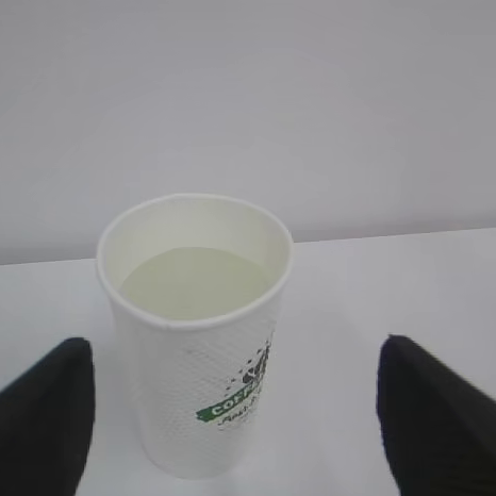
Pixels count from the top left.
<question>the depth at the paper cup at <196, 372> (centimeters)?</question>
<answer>19.5 cm</answer>
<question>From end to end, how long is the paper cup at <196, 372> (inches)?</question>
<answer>5.0 in</answer>
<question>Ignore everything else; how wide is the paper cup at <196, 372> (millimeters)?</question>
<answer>66 mm</answer>
